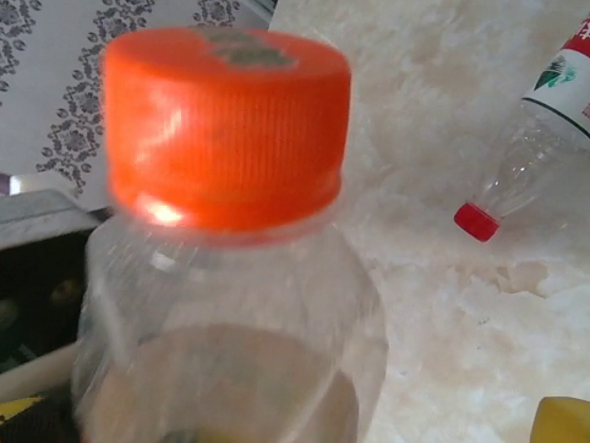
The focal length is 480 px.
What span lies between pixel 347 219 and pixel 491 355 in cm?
21.5

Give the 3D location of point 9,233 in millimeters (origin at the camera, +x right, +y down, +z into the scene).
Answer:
(-68, 3, 113)

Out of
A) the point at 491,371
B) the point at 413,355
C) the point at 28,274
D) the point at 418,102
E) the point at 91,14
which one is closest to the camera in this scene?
the point at 28,274

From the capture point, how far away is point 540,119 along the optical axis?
34.5 centimetres

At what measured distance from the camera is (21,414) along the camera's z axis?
8.0 centimetres

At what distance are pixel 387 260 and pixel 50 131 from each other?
20.07 inches

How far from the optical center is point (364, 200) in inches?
20.34

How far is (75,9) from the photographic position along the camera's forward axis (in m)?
0.69

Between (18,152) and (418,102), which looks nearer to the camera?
(418,102)

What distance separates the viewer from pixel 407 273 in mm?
445

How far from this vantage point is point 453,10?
51.2 centimetres

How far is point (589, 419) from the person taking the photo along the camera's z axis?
0.08 metres

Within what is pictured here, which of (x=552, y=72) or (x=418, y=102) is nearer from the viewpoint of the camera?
(x=552, y=72)

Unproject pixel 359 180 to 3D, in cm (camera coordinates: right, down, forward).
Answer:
(7.1, -4.5, 53.1)

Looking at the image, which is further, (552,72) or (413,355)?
(413,355)

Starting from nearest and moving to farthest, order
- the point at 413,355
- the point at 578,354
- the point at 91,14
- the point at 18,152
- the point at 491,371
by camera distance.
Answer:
1. the point at 578,354
2. the point at 491,371
3. the point at 413,355
4. the point at 18,152
5. the point at 91,14

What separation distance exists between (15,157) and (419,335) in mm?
576

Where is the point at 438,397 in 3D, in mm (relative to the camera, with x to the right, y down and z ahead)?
(116, 142, 382)

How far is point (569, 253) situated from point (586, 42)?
0.476 feet

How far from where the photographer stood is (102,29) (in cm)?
71.1

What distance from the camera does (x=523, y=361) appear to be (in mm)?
344

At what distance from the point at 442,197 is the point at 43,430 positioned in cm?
40.5

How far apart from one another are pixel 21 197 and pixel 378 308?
372mm
